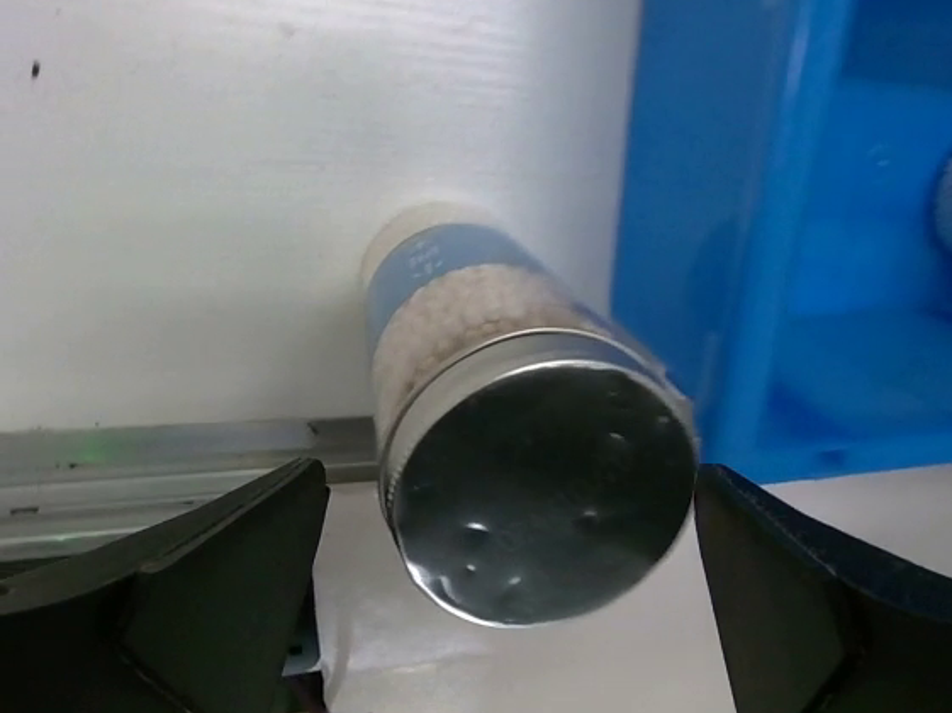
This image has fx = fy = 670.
**Question:** The grey lid at pixel (540, 464) width?
**Answer:** About 0.06 m

**Question:** camera to the blue bin at pixel (835, 345) distance pls
**Answer:** About 0.26 m

